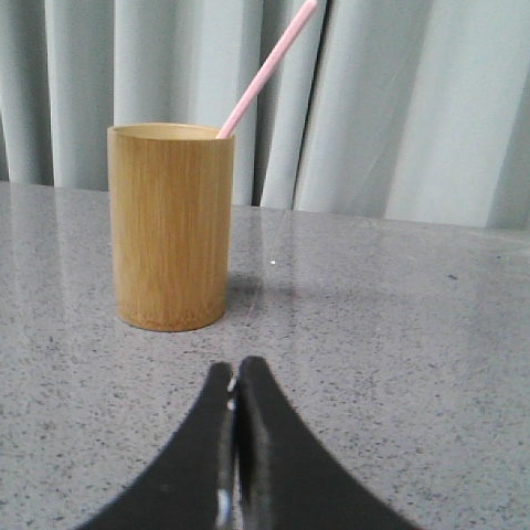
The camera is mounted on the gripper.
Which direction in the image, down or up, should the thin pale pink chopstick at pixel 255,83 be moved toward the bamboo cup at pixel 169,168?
down
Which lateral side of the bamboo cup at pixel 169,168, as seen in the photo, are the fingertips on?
right
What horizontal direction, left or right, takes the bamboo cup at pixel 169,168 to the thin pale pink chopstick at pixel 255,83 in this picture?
right
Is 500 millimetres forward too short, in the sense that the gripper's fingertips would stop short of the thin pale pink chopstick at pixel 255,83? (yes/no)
no
